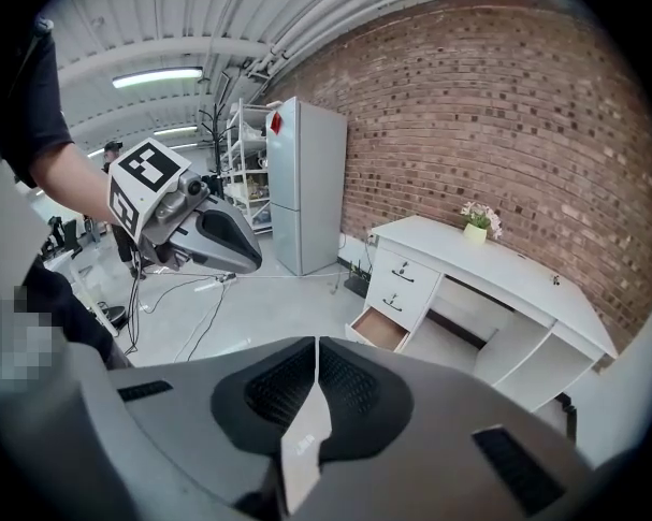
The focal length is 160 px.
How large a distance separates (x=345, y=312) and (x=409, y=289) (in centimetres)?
65.4

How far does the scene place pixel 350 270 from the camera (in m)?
1.749

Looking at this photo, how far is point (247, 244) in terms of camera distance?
191mm

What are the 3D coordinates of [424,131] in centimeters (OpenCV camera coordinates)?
(70.3, -89.8, 86.6)

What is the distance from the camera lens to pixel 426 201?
1046 millimetres

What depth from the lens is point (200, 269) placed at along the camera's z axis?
165.4 centimetres

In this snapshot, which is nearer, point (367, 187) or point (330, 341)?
point (330, 341)

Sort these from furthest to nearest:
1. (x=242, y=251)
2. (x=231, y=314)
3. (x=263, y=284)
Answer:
(x=263, y=284), (x=231, y=314), (x=242, y=251)

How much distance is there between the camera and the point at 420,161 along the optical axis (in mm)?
977

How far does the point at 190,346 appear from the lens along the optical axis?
0.849 metres

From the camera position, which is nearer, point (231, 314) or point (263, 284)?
point (231, 314)

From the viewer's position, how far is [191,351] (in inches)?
32.14

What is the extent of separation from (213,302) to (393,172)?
6.187 feet

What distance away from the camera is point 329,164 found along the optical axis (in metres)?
1.297

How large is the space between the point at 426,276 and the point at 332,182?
115.0 centimetres

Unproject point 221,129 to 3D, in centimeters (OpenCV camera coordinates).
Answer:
(-349.9, -447.7, 400.0)

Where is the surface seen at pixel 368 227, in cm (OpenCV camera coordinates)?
(41.4, -31.9, 152.4)

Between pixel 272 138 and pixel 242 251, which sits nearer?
pixel 242 251

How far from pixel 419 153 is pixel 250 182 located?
219.1 centimetres

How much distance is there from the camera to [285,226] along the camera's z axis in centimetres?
148.8

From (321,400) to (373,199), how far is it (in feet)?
5.030

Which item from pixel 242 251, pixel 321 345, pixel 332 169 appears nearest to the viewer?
pixel 321 345

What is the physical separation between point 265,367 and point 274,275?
5.475ft
